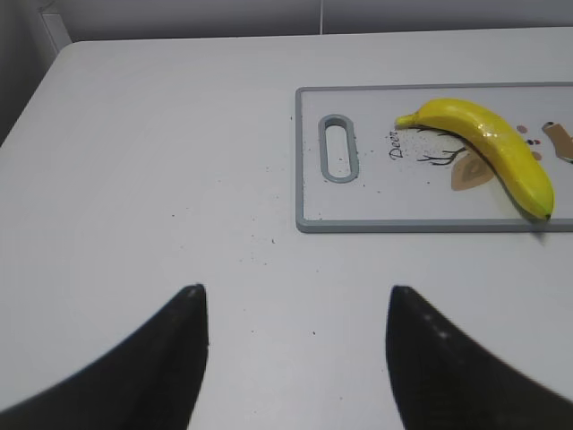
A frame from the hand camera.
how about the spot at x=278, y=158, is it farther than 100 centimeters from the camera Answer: No
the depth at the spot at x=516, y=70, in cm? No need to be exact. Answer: 58 centimeters
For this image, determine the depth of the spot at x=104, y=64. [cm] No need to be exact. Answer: 61 centimeters
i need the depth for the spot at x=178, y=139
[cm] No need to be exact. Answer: 51 centimeters
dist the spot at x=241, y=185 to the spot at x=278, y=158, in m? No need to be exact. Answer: 0.06 meters
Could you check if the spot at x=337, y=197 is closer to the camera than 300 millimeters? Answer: No
